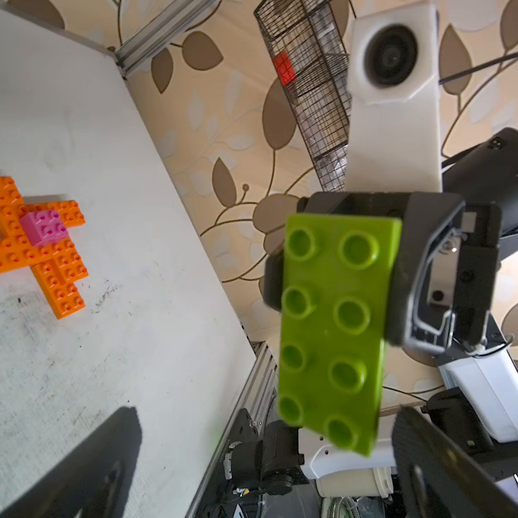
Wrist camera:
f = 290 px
If the gripper moves 5 inches in the direction it points, is it still short of the pink brick @ <43, 227>, or not? (yes/no)
Yes
which way to nudge the arm for the pink brick @ <43, 227>, left or right
Answer in a sentence.
Pretty sure it's left.
